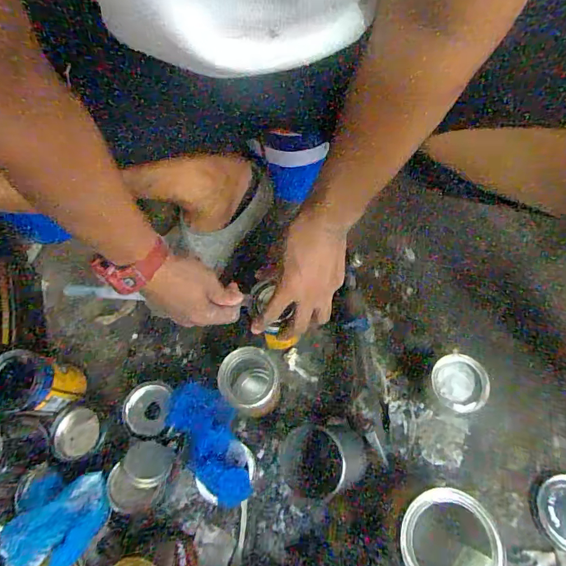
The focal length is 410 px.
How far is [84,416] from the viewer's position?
1.836 feet

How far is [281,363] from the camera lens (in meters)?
0.629

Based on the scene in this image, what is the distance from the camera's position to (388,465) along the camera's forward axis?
0.585 metres

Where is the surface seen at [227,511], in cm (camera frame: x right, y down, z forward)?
(-7.5, 30.4, 56.7)

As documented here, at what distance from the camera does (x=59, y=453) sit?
0.537 meters

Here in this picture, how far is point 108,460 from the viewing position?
0.529 meters

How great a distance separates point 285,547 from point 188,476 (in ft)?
0.508

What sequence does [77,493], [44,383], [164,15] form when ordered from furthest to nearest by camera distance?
1. [44,383]
2. [77,493]
3. [164,15]

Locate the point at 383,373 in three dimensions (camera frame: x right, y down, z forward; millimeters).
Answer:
(147, 132, 613)

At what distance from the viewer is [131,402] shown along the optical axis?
0.563 metres

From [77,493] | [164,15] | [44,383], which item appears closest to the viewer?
[164,15]

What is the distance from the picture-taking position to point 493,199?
453 mm

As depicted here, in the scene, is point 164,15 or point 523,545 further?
point 523,545

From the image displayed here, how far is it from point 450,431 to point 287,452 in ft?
0.770

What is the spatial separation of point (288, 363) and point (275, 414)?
74 mm

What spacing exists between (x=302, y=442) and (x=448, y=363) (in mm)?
233

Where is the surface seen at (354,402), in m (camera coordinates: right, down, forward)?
(0.104, 0.174, 0.611)

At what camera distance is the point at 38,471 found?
525 millimetres

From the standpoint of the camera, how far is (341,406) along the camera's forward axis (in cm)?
61.3

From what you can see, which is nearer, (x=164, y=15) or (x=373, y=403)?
(x=164, y=15)

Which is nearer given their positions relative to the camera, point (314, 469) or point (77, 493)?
point (77, 493)

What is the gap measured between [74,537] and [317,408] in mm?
331

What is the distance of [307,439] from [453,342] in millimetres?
246
